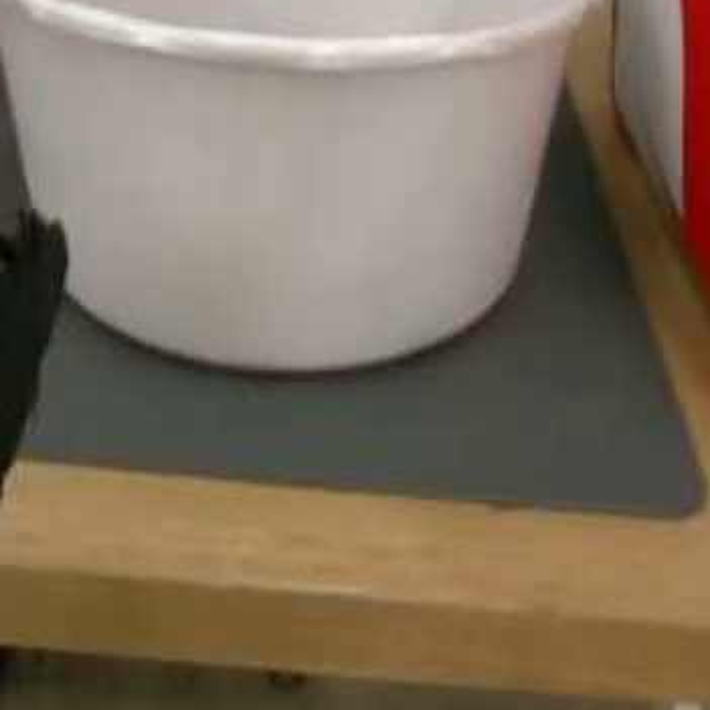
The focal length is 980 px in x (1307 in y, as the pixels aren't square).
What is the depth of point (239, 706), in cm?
125.8
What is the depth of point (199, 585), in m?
0.26
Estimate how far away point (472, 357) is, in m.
0.35
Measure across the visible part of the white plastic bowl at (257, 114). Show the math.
Actual size ≈ 17.6 cm
Edge pixels: (9, 95), (545, 136)
Apparent size = √((545 - 9)² + (136 - 95)²) = 538 px
